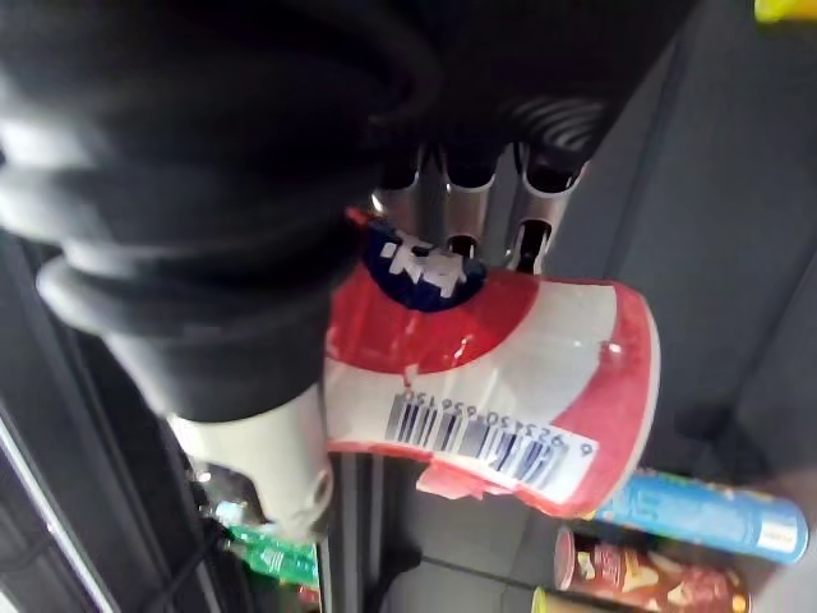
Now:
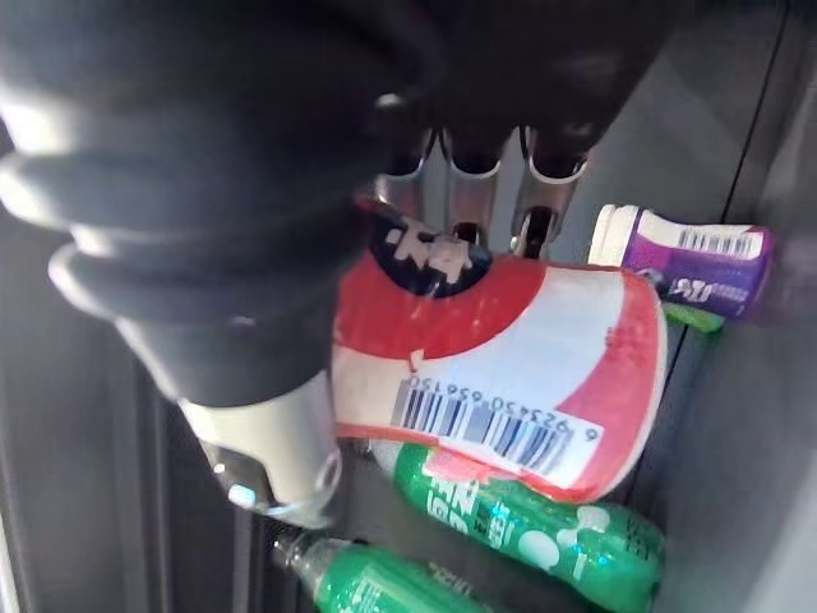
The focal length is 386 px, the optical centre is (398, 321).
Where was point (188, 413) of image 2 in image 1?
on the gripper
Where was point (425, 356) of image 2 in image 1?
moved
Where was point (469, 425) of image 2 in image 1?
moved
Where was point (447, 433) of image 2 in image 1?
moved
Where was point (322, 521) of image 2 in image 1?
on the gripper
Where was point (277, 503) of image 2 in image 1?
on the gripper
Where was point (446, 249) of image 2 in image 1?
moved
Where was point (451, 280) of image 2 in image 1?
moved
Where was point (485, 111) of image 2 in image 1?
on the gripper
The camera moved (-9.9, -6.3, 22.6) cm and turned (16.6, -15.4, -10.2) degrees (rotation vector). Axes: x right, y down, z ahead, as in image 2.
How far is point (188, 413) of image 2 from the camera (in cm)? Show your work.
Same point in image 1: it moves with the camera, so can't triangulate
Depth by eye ≈ 6.9 cm
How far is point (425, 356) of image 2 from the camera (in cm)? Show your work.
Same point in image 1: it moved, so can't triangulate
Depth by eye ≈ 9.0 cm
